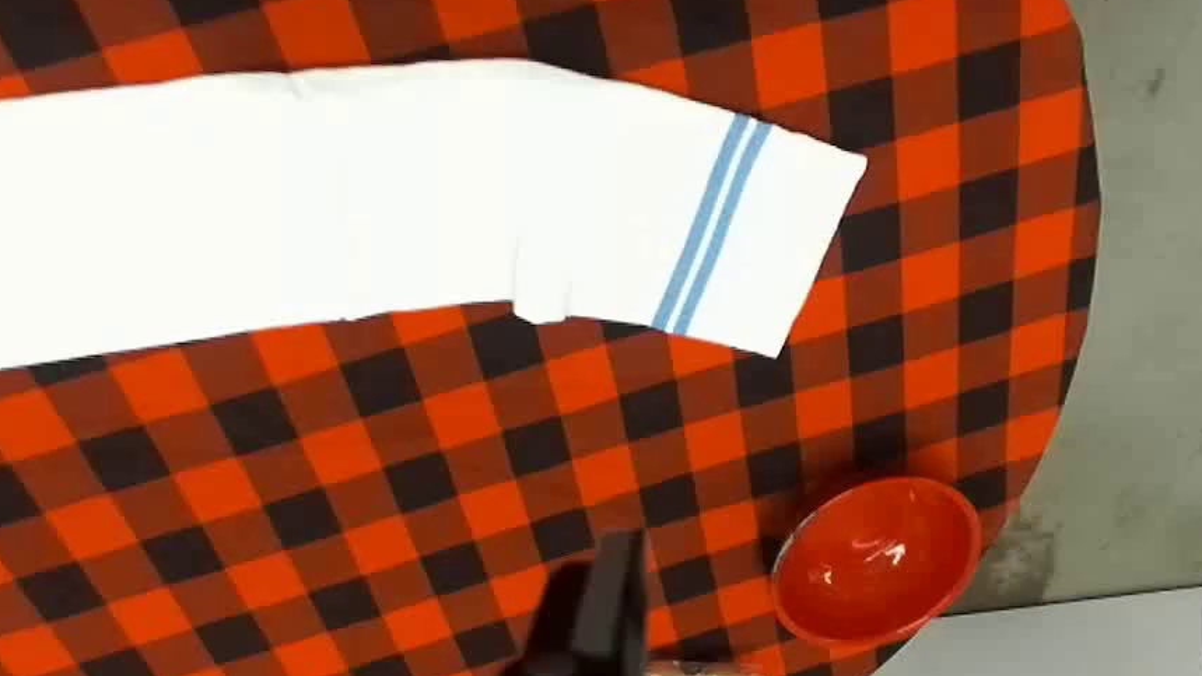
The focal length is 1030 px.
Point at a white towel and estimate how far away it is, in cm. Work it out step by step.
Position in the image: (109, 220)
Opposite edges: (342, 71), (350, 318)
Size in the image = sqrt((350 - 342)^2 + (318 - 71)^2) = 247 px
Real size ≈ 13.7 cm
Distance = focal length * real size / size in the image = 1030 * 13.7 / 247 = 57.1 cm
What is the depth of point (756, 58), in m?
0.58
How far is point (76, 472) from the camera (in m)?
0.62
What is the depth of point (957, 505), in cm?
75.4
